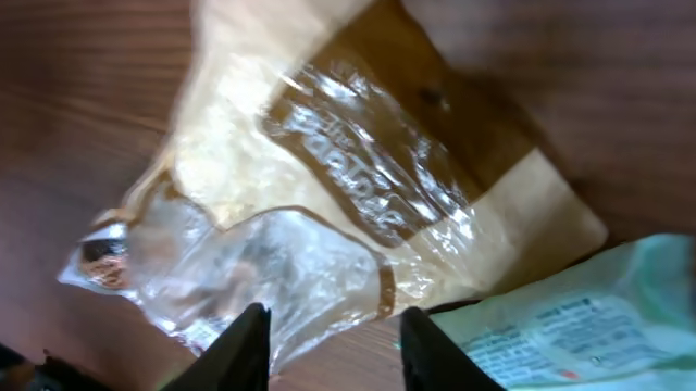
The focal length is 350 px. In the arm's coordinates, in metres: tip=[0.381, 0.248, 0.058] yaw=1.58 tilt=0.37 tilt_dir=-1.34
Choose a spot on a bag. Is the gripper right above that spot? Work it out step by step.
Bag: pixel (346, 199)
Where the gripper would land: (388, 232)
Offset right in the image ≈ -0.016 m
Offset up in the image ≈ 0.011 m
Image right, in the arm's axes = (cos(yaw), sin(yaw)) = (cos(1.58), sin(1.58)) = (-0.009, 1.000)
Image up, in the arm's axes = (-sin(yaw), cos(yaw)) = (-1.000, -0.009)
Move = offset right × image right + offset up × image up = -0.016 × (-0.009, 1.000) + 0.011 × (-1.000, -0.009) = (-0.011, -0.016) m
Goal = tip + move = (0.381, 0.248) + (-0.011, -0.016) = (0.370, 0.232) m
Distance to move = √((-0.011)² + (-0.016)²) = 0.019 m
Lined up (within 0.02 m)? 0.019 < 0.02, so yes
